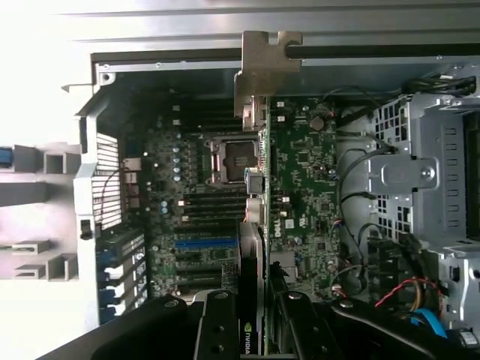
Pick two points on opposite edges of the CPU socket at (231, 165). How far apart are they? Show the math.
True span ≈ 7.4 cm
Opposite edges: (231, 135), (232, 186)
Span in the image = √((232 - 231)² + (186 - 135)²) = 51 px
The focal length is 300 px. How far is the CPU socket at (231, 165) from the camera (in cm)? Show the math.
Distance from the camera = focal length × true span / span in the image = 300 × 7.4 / 51 = 43.5 cm
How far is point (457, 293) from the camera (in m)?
0.35
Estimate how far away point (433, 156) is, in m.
0.36
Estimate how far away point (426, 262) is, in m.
0.35
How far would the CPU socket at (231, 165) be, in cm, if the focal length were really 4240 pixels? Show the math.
Distance from the camera = focal length × true span / span in the image = 4240 × 7.4 / 51 = 615.2 cm
